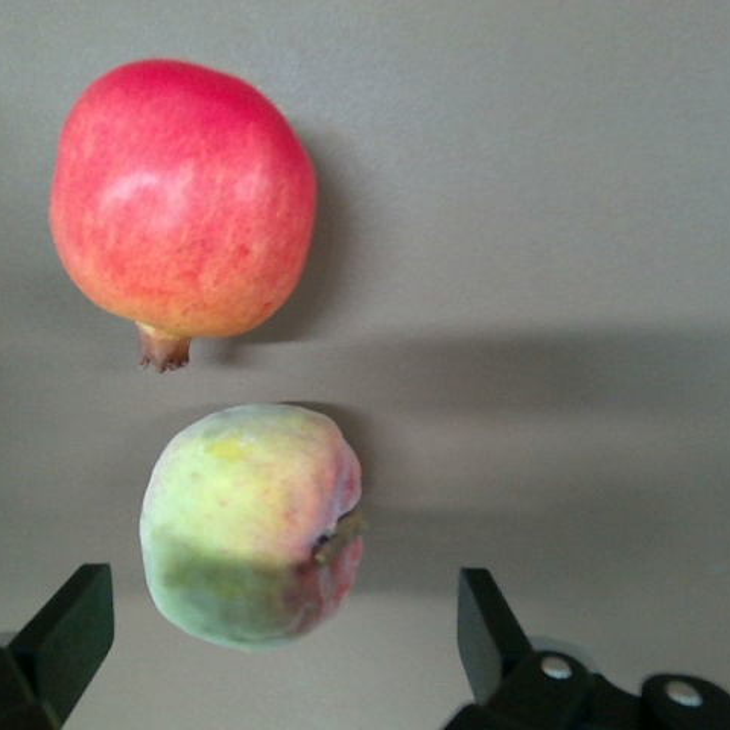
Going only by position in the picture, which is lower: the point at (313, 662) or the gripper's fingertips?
The point at (313, 662)
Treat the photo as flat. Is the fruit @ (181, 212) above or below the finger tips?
Above
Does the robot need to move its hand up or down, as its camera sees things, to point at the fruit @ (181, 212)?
Up
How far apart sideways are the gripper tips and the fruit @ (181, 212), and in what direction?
Left: 1.0 inches
